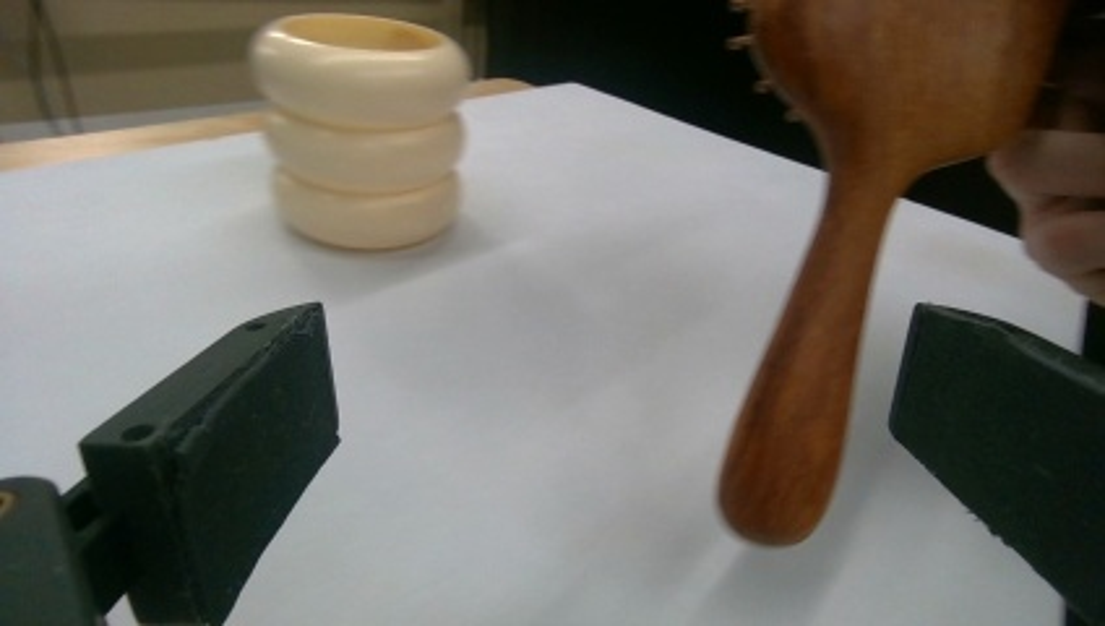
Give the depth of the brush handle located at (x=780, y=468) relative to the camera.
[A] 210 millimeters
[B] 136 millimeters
B
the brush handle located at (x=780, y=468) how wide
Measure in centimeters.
2.0 centimeters.
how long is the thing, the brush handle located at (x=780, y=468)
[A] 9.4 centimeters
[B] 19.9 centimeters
A
